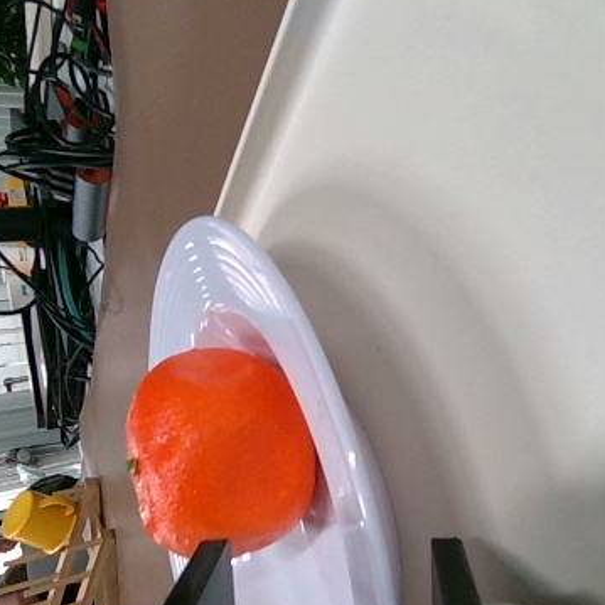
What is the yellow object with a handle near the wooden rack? A mug
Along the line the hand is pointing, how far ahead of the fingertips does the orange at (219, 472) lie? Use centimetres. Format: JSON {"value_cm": 4.7}
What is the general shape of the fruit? Round, slightly flattened
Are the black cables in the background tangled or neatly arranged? Tangled
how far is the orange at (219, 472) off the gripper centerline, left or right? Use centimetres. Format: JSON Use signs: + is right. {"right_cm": -3.8}
